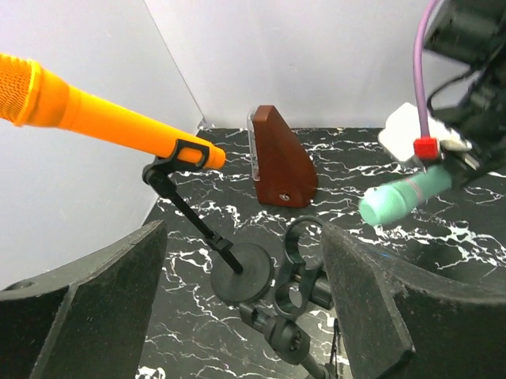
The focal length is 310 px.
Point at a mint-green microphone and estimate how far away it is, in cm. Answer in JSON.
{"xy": [383, 205], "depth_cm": 36.5}
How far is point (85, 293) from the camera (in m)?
0.076
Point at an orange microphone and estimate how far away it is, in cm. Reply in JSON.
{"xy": [35, 98], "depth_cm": 21.5}
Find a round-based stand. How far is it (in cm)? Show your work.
Pixel: (234, 288)
Edge pixels: (211, 274), (273, 274)
Size in pixels = 273 − 211 = 62 px
Actual size ≈ 11.1 cm
Depth = focal length × actual size ÷ size in pixels = 310 × 11.1 ÷ 62 = 55.5 cm
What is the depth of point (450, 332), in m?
0.056
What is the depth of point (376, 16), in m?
0.525
